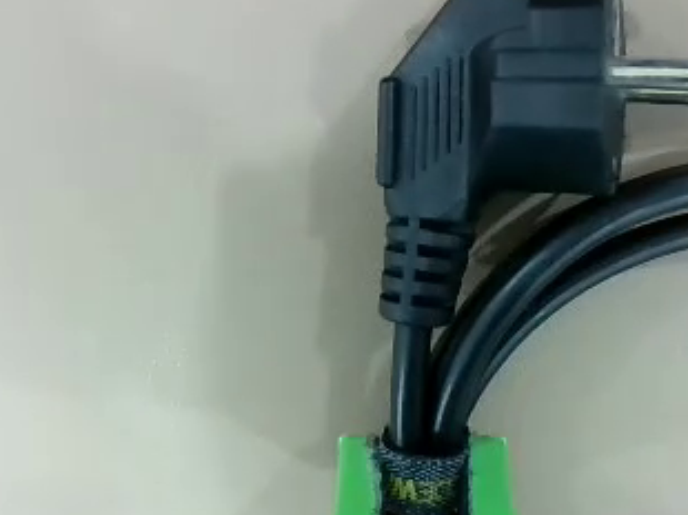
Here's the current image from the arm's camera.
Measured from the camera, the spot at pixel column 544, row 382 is 6.0 in away.
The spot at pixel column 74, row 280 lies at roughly 6.0 in from the camera.
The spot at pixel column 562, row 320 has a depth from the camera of 5.9 in.
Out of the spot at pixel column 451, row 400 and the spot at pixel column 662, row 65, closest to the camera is the spot at pixel column 662, row 65.
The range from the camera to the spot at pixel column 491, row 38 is 4.7 in.
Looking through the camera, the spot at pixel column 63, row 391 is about 6.3 in away.
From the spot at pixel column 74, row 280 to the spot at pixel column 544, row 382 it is 3.8 in.
